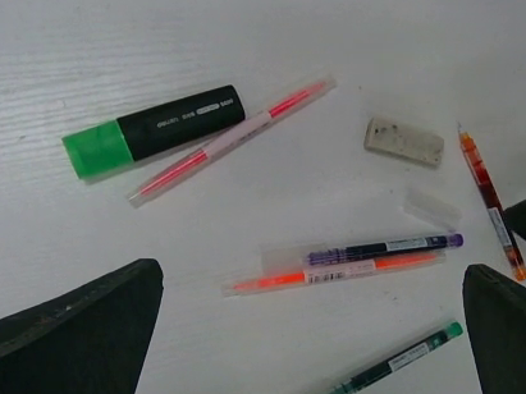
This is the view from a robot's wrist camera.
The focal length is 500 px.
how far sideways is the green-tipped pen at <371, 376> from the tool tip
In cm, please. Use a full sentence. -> The off-center distance of the green-tipped pen at <371, 376> from the gripper centerline is 3.4 cm to the right.
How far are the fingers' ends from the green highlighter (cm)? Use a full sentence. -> The straight-line distance between the gripper tips and the green highlighter is 18.4 cm.
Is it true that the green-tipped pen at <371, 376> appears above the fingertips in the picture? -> No.
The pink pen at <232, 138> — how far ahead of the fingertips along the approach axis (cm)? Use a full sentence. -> For the fingertips to be even with the pink pen at <232, 138>, the arm must advance 15.3 cm.
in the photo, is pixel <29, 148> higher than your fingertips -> Yes.
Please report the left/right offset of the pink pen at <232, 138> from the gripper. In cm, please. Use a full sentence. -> The lateral offset of the pink pen at <232, 138> from the gripper fingertips is 5.5 cm to the left.
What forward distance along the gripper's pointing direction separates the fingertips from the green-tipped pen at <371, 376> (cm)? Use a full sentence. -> The green-tipped pen at <371, 376> lies ahead of the gripper tips, along the gripper axis, by 4.4 cm.
